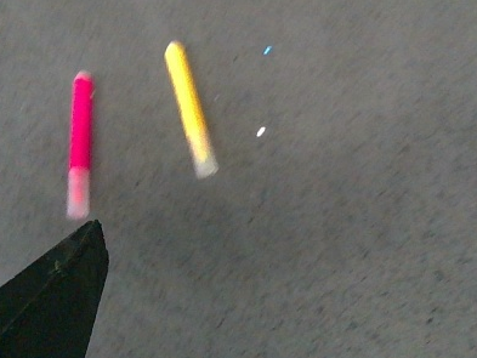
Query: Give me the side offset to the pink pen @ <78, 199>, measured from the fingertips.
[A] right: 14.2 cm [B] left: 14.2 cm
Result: [B]
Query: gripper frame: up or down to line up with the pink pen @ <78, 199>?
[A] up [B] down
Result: [B]
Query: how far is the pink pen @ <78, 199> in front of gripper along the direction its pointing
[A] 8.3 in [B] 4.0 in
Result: [A]
